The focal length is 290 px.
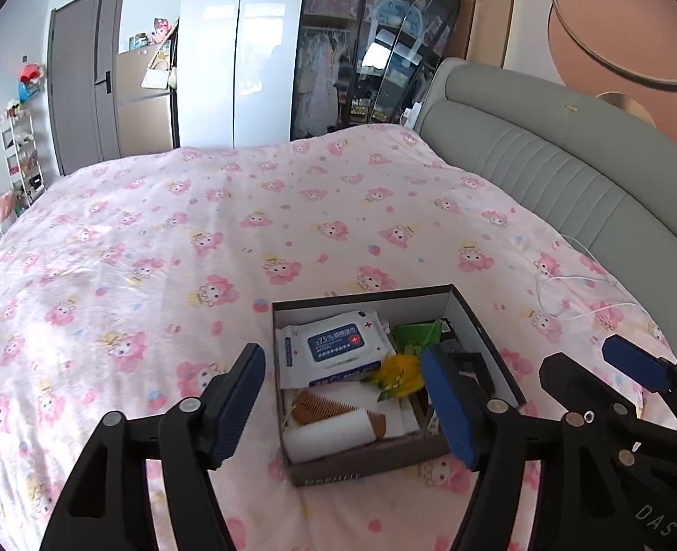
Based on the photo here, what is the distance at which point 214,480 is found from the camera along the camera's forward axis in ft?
0.873

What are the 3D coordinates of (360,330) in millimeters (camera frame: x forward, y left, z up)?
(409, -32, -79)

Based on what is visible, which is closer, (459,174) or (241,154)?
(459,174)

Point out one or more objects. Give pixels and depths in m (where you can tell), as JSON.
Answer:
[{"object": "box", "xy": [492, 339]}, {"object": "yellow wrapper", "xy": [399, 372], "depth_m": 0.348}, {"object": "wipes pack", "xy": [333, 346], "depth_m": 0.391}, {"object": "bed", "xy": [165, 250], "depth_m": 0.578}]

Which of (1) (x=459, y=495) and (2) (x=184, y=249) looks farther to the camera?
(2) (x=184, y=249)

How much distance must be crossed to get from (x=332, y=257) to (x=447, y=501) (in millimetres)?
518

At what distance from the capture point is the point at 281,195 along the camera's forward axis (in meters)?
0.845

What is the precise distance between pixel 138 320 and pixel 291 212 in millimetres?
491

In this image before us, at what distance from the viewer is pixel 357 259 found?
0.634 m

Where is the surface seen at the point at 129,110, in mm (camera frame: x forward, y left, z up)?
(1343, 1455, 1138)

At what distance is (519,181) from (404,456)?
2.649ft

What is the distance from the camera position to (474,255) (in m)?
0.587

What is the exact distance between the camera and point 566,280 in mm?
499

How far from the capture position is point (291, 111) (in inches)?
66.47

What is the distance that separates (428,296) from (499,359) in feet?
0.519

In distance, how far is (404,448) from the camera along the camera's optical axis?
10.07 inches

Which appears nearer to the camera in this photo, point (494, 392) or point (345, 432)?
point (345, 432)

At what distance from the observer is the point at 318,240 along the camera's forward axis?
26.81 inches
